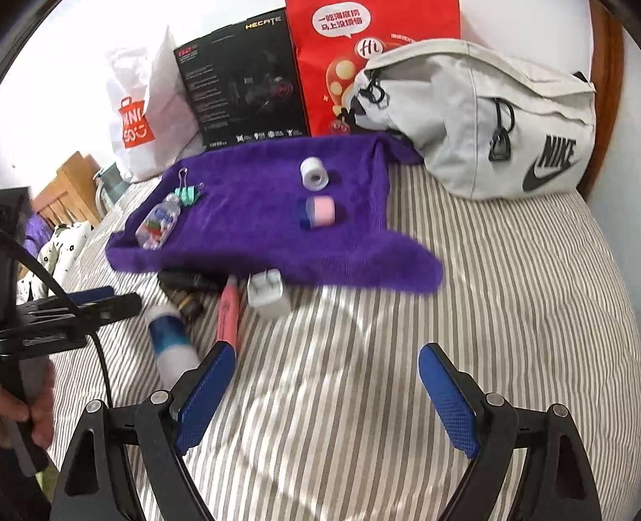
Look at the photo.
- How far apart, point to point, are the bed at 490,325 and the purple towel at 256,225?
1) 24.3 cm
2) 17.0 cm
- 1)
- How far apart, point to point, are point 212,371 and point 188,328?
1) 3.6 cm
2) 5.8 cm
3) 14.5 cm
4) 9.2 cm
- 3)
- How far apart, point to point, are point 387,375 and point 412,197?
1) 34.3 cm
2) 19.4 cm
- 2)
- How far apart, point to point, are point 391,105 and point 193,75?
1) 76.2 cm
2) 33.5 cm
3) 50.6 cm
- 2)
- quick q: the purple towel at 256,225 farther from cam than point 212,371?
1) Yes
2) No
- 1)
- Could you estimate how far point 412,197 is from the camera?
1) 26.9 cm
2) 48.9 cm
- 1)
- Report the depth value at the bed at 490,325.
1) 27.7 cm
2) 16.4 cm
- 2)
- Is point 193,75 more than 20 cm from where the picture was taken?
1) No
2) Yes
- 2)
